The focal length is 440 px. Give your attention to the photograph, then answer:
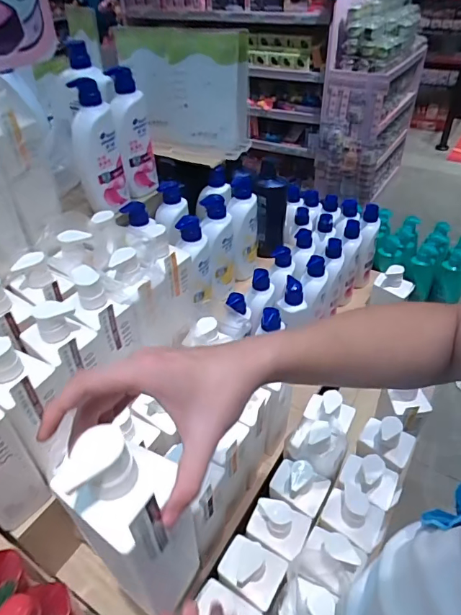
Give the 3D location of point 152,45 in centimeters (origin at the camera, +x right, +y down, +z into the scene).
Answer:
(-16.4, -55.0, 91.5)

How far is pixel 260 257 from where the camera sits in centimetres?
101.7

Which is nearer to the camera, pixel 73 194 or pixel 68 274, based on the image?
pixel 68 274

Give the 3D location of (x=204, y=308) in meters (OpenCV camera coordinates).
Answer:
(-0.044, 0.002, 0.755)

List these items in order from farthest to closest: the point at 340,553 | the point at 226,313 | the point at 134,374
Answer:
the point at 226,313, the point at 340,553, the point at 134,374

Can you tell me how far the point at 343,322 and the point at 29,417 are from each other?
37.6cm

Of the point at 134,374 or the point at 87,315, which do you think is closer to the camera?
the point at 134,374

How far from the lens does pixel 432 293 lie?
1.212 meters

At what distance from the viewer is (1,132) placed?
22.80 inches

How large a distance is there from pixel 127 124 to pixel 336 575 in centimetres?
77.0

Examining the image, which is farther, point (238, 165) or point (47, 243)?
point (238, 165)

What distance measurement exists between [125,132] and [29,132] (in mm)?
189

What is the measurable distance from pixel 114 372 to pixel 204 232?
530 millimetres

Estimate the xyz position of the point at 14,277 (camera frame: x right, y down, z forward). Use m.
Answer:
(-0.327, -0.045, 0.660)

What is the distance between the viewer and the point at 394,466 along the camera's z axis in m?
0.712

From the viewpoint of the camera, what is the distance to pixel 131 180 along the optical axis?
820mm

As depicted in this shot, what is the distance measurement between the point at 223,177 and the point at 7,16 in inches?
17.54

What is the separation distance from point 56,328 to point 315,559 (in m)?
0.451

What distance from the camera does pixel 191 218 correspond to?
0.731m

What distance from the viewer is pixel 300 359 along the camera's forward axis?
14.98 inches

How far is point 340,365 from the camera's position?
400 millimetres

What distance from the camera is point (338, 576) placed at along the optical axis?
56.9 cm

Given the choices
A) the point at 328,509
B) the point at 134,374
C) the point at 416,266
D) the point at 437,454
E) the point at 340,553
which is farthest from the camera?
the point at 437,454
